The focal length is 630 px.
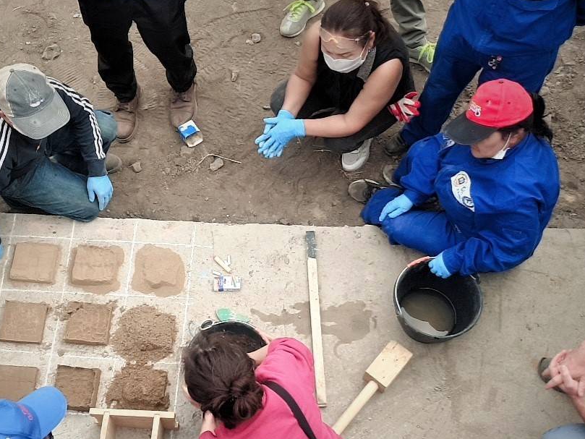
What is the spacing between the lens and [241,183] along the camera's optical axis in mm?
4045

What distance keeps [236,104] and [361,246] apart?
1.48 meters

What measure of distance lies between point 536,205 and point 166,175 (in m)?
2.21

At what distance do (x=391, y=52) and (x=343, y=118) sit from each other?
0.46 meters

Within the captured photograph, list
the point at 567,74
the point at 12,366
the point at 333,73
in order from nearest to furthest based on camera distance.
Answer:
the point at 12,366
the point at 333,73
the point at 567,74

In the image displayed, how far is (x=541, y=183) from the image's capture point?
9.95 feet

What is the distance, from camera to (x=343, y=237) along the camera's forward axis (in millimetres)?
3588

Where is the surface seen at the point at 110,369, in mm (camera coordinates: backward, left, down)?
(-3126, 938, 772)

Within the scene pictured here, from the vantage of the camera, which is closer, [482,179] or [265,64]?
[482,179]

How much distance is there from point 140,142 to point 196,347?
2302mm

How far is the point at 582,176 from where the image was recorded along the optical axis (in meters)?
4.12

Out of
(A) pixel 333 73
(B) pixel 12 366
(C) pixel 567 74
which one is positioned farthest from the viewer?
(C) pixel 567 74

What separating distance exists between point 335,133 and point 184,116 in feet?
3.55

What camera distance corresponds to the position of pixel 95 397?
3037 millimetres

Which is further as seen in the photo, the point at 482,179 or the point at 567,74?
the point at 567,74

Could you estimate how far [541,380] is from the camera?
324 cm

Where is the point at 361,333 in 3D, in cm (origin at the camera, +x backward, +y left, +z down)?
(-330, -36, 60)

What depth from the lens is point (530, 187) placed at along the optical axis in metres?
3.02

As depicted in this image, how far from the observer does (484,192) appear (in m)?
3.13

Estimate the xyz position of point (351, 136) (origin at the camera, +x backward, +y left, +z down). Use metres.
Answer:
(-3.83, -0.34, -0.49)

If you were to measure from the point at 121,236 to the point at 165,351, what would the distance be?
2.49 ft

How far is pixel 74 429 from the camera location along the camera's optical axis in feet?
9.73

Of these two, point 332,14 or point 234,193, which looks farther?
point 234,193
